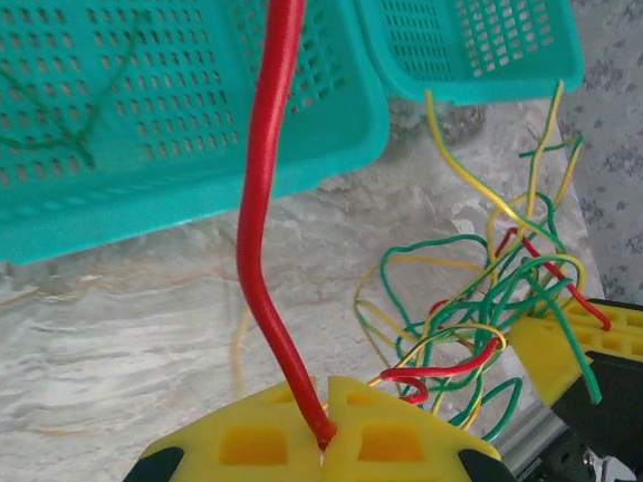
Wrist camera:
Q1. Quick one: depth of the spot at column 469, row 247 (mm)? Reply in plain English.
A1. 442 mm, roughly.

Q2. Check: the spot at column 625, row 450 nearer than 400 mm to camera?
A2. Yes.

Q3. What's the z-distance of the spot at column 301, row 327 from the camera (mm)? Reply in plain English.
A3. The spot at column 301, row 327 sits about 330 mm away.

Q4. For the spot at column 439, row 268 and the spot at column 295, row 229, which is farther from the camera? Reply in plain English.
A4. That's the spot at column 439, row 268.

Q5. distance camera the spot at column 170, row 323
Measure in mm. Reply in plain English.
A5. Maybe 279 mm.

